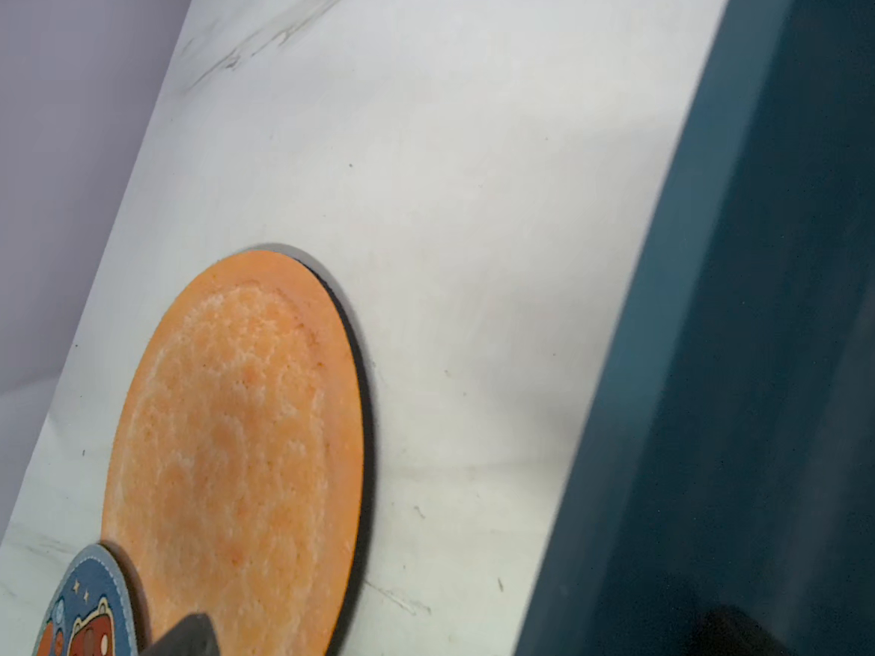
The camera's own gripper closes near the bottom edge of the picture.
Prompt: am i left of the plain orange coaster at (234, 495)
Response: no

Prompt: Tool tip moves 5.3 centimetres along its heading. Still short of the plain orange coaster at (234, 495) afterwards?
Response: yes

